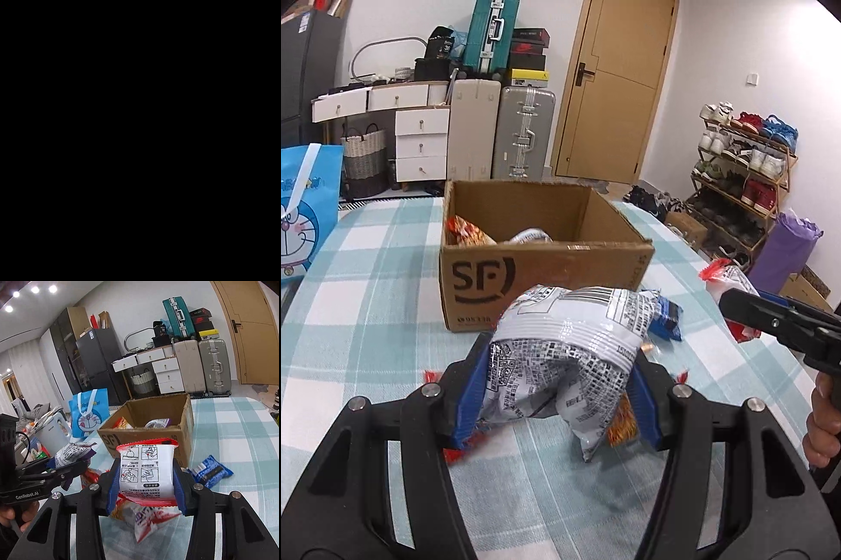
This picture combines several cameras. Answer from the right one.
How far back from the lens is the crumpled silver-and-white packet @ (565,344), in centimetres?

Roughly 9.7 centimetres.

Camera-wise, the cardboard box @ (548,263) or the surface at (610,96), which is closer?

The cardboard box @ (548,263).

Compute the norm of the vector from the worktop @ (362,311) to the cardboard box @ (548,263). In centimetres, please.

Roughly 29.3 centimetres.

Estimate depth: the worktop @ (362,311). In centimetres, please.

Roughly 31.8 centimetres.

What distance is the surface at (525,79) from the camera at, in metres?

Roughly 1.756 metres.

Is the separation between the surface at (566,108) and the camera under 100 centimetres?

No.

